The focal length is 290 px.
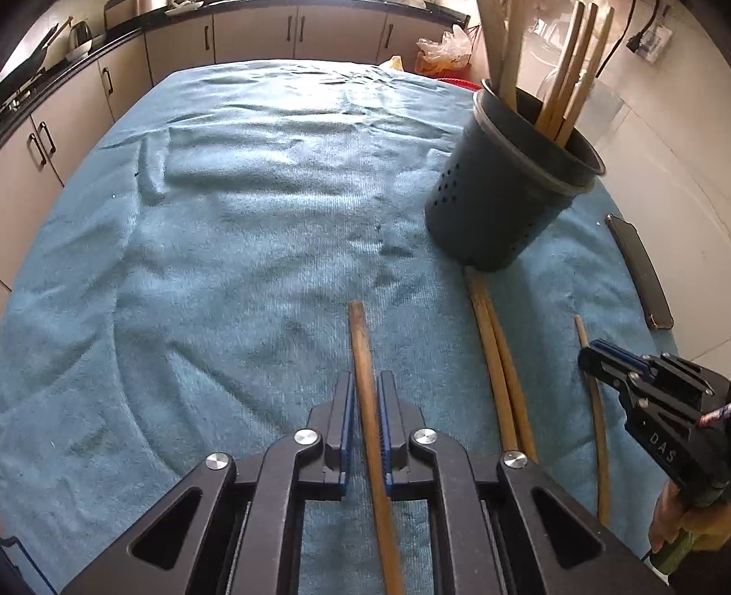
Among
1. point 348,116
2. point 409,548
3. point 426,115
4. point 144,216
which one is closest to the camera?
point 409,548

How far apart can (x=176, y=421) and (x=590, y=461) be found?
0.253 meters

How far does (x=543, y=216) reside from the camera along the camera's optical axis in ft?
0.431

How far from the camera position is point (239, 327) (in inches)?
5.31

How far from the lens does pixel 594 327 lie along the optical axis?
0.184 metres

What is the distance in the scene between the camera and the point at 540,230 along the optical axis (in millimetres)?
145

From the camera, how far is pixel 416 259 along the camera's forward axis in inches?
6.91

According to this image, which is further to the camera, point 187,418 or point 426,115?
point 426,115

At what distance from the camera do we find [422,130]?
257mm

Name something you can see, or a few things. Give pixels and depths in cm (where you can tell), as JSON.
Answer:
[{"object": "long wooden stick", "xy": [361, 348], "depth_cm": 14.0}, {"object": "dark perforated utensil holder", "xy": [504, 189], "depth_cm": 12.6}, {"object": "black phone", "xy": [640, 269]}]

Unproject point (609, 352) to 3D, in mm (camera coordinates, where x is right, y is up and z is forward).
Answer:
(166, -36, 143)

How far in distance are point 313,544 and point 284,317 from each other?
11.3 cm

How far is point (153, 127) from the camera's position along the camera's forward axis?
0.202 metres

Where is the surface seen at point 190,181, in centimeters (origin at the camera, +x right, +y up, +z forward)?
(-12.9, 8.7, 17.4)

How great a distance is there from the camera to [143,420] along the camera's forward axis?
10.1 cm

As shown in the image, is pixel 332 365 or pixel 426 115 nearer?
pixel 332 365

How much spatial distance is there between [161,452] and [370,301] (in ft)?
0.443

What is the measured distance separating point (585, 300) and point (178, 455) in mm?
300
